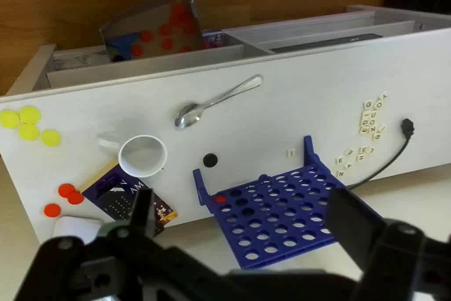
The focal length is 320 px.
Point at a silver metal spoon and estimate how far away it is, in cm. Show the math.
Pixel: (208, 104)
Edge pixels: (174, 123), (259, 74)
Size in the image = sqrt((259 - 174)^2 + (123 - 74)^2) = 98 px
True size: about 19.0 cm
Distance = focal length * true size / size in the image = 320 * 19.0 / 98 = 62.0 cm
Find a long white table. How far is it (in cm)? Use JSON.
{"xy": [293, 101], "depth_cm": 67.1}
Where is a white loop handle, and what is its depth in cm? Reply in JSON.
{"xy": [109, 143], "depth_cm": 54.4}
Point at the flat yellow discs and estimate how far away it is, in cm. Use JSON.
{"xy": [30, 115], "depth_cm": 56.3}
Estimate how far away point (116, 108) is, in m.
0.594
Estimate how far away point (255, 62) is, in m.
0.613
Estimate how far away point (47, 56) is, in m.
0.876
